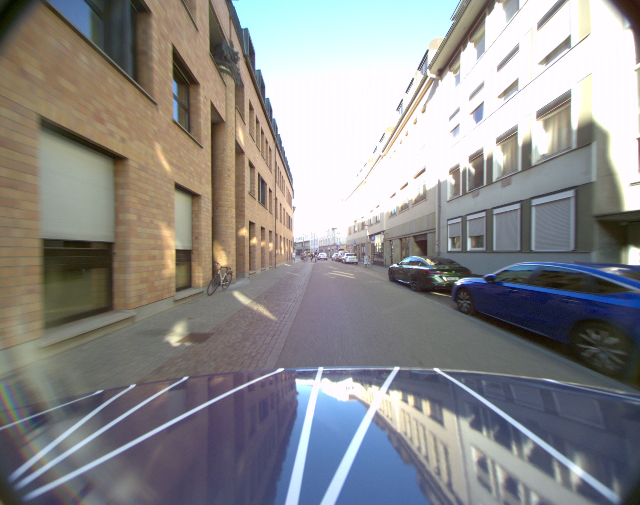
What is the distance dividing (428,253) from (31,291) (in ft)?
50.5

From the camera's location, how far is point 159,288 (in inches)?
221

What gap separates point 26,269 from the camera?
3.03 m

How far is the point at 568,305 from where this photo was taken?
3270mm

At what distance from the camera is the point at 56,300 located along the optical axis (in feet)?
12.3

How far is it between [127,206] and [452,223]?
41.7ft

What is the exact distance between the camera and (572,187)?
5.92 metres

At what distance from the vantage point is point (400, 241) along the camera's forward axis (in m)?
19.7

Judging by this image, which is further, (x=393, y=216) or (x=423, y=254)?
(x=393, y=216)

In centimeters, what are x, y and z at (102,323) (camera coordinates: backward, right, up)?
(-438, -427, -134)

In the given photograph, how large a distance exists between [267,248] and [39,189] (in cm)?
1515

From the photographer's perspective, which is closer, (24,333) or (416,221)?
(24,333)

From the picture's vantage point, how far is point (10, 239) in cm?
289

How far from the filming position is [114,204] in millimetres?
4577

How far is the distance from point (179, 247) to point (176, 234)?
41 cm

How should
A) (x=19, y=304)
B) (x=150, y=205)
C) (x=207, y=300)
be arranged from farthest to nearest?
(x=207, y=300) > (x=150, y=205) > (x=19, y=304)

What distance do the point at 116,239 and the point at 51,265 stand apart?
3.66 feet

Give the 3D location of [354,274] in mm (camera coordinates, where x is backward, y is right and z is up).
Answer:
(-16294, 2408, -1398)

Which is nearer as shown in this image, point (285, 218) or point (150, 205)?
point (150, 205)

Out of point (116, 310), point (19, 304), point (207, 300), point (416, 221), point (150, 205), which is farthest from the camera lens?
point (416, 221)

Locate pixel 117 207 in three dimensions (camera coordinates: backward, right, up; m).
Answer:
(-4.57, -4.14, 0.96)

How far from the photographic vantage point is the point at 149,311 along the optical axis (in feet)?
17.3

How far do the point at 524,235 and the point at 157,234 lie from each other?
10.8 metres
